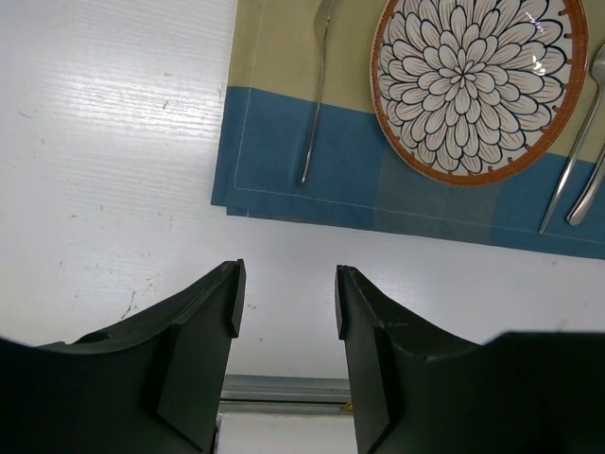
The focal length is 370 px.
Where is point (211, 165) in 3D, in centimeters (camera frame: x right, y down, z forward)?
(-8.5, -6.0, 34.6)

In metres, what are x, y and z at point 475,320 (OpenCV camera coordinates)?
(0.203, 0.106, 0.435)

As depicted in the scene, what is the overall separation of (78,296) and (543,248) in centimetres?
50.0

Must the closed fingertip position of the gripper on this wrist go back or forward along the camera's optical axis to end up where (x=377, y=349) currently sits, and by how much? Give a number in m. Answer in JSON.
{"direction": "back", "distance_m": 0.077}

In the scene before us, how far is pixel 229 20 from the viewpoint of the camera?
31.5cm

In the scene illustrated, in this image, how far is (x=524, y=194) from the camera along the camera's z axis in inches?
15.72

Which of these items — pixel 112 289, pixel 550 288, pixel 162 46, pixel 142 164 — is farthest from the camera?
pixel 550 288

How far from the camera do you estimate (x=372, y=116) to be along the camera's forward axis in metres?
0.35

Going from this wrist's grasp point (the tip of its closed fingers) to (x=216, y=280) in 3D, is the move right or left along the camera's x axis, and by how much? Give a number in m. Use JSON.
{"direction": "left", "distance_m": 0.022}

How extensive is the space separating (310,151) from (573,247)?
329 millimetres

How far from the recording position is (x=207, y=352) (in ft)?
0.35

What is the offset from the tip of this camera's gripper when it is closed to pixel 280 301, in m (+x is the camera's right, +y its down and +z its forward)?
(-0.017, 0.058, 0.243)

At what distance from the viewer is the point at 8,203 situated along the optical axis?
32.9cm

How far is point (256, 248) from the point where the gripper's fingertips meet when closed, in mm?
228

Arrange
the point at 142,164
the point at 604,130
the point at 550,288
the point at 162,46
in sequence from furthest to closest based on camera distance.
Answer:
the point at 550,288, the point at 604,130, the point at 142,164, the point at 162,46

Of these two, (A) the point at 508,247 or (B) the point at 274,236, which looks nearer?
(B) the point at 274,236

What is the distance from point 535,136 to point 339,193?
0.645ft

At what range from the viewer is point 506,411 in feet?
0.11

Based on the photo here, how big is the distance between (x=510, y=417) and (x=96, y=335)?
0.08m

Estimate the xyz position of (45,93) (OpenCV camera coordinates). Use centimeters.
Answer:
(-21.7, -11.6, 31.1)

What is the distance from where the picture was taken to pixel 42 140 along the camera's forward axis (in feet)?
1.05

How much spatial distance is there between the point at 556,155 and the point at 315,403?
0.39 meters

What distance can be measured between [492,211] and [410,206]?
3.76 inches

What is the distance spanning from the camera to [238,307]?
0.15 m

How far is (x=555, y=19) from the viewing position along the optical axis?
33.3 centimetres

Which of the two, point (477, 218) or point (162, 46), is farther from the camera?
point (477, 218)
